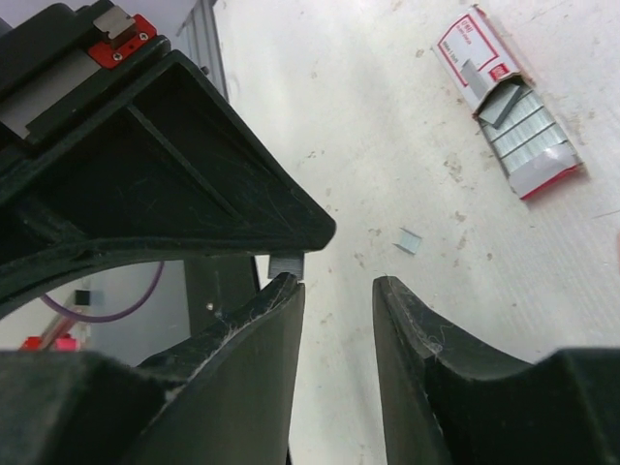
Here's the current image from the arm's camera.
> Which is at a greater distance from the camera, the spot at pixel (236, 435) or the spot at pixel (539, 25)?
It would be the spot at pixel (539, 25).
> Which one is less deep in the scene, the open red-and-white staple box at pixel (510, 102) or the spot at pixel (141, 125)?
Closer: the spot at pixel (141, 125)
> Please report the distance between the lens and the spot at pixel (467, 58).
Estimated at 25.5 cm.
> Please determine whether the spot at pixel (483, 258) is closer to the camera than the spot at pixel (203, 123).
No
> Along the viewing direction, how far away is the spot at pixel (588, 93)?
I'd say 21.6 cm.
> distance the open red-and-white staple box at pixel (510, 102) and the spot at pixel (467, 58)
Around 4.1 cm.
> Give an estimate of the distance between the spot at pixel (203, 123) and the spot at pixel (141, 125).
roughly 2.2 cm
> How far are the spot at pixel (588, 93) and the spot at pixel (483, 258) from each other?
Around 10.8 cm, point to point.
